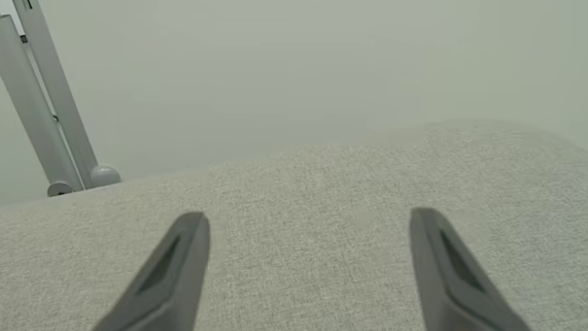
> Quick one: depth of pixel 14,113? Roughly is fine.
26 in
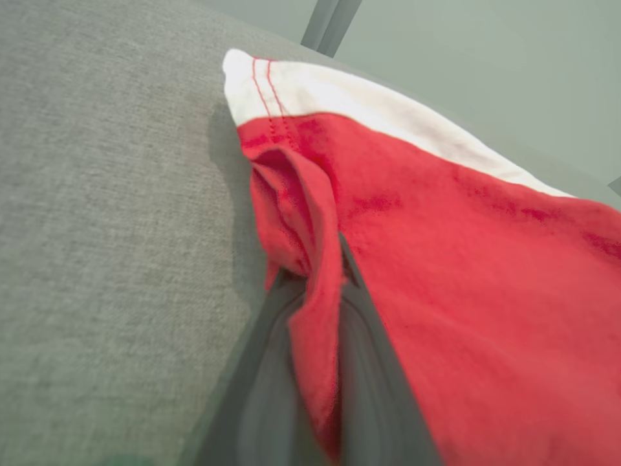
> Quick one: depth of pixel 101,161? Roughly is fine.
4 in
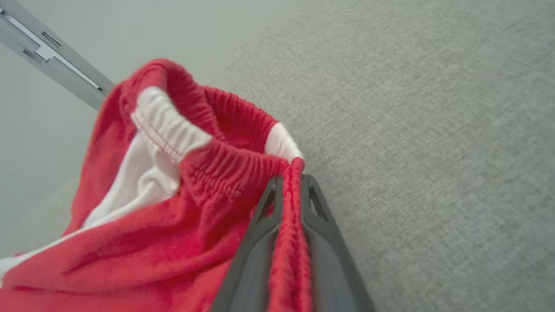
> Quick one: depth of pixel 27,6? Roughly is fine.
18 in
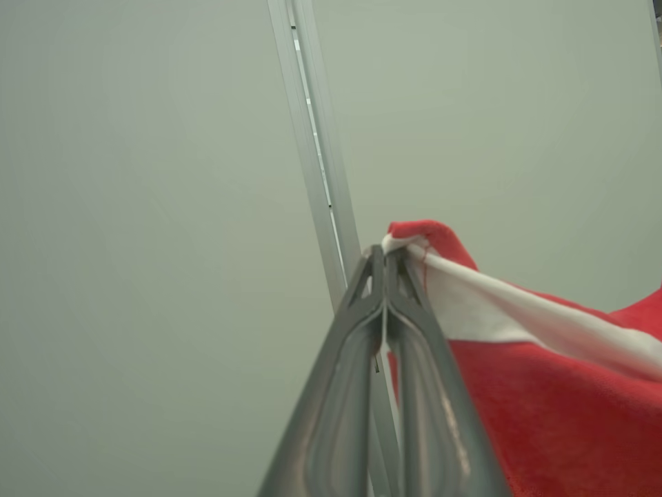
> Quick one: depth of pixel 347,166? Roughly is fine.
25 in
